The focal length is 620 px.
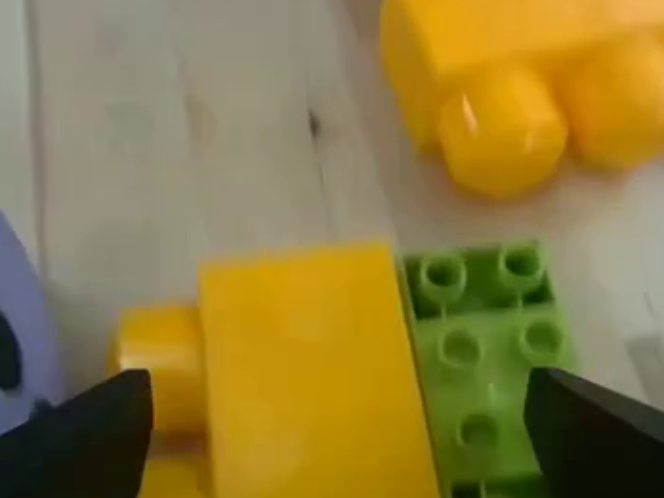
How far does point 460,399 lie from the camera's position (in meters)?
0.115

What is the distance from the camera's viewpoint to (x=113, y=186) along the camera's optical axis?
161 millimetres

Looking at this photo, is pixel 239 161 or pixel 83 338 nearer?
pixel 83 338

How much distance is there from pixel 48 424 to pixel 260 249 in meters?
0.083

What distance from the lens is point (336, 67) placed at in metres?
0.179

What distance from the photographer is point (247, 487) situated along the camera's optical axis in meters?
0.100

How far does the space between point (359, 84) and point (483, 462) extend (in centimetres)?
10.8

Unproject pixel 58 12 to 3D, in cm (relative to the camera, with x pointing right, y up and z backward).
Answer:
(-8.4, 7.2, -18.7)

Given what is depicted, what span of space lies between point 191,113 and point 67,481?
4.74 inches

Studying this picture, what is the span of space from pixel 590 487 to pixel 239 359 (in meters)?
0.060

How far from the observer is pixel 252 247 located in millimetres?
154

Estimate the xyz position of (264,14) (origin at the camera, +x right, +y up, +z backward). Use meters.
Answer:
(-0.020, 0.069, -0.187)

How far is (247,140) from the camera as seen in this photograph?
16.8 centimetres

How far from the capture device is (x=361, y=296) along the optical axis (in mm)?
116

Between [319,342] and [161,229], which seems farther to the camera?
[161,229]

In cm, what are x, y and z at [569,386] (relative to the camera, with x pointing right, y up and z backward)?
(3.7, -2.2, -9.8)

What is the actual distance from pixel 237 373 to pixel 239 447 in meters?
0.013

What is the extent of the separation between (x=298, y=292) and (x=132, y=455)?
4.2cm

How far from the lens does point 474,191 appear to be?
158 millimetres

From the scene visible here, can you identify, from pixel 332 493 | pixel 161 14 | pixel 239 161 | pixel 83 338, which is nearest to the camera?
pixel 332 493

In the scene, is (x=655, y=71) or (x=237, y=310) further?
(x=655, y=71)

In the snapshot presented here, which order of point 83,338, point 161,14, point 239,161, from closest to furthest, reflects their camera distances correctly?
point 83,338 < point 239,161 < point 161,14

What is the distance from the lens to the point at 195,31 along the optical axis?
0.184 metres
